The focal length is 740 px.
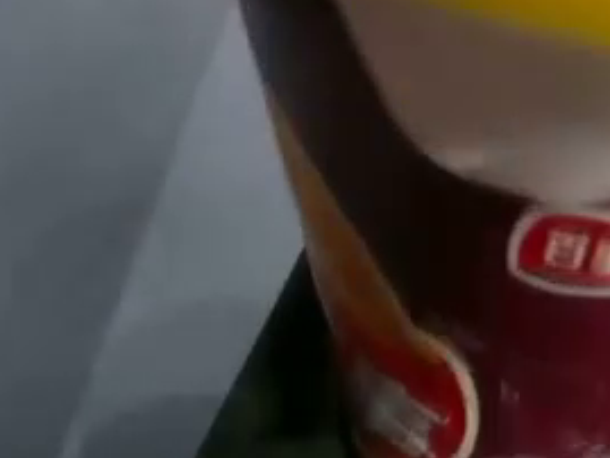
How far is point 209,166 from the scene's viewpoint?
0.991 feet

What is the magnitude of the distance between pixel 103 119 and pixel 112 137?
0.040 feet

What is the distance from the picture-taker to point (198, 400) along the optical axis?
0.24m

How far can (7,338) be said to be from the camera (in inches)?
10.32

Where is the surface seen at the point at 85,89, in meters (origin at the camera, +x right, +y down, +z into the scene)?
(-0.090, -0.058, 0.337)

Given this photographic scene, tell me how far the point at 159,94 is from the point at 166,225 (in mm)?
73

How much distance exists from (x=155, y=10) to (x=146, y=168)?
0.338 feet

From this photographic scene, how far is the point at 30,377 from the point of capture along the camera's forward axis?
0.826 feet

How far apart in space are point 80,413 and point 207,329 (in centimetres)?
4.5

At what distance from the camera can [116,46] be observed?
1.164ft

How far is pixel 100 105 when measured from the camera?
1.083 feet

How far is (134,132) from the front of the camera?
0.32 meters

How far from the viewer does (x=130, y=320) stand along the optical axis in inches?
10.30

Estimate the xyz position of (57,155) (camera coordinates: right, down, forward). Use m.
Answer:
(-0.094, -0.028, 0.314)

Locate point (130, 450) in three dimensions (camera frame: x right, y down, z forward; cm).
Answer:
(-5.1, 6.6, 23.2)

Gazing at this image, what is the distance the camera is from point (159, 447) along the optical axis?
9.11 inches
